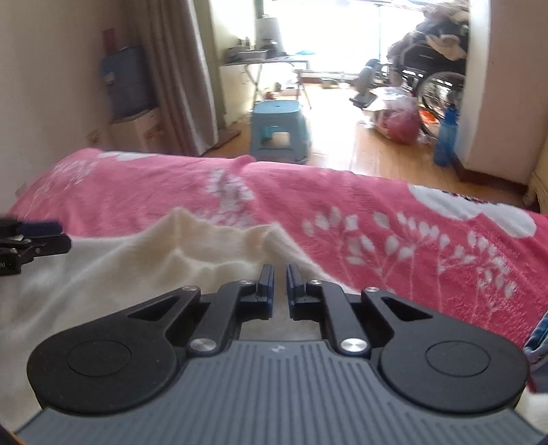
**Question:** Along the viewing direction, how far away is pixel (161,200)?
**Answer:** The camera is 288 millimeters from pixel (161,200).

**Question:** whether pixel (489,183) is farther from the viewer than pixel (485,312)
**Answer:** Yes

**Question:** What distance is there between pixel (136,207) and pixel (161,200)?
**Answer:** Looks like 35 millimeters.

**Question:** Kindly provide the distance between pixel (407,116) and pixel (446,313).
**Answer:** About 1473 millimeters apart.

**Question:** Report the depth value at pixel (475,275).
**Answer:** It's about 167 millimeters away.

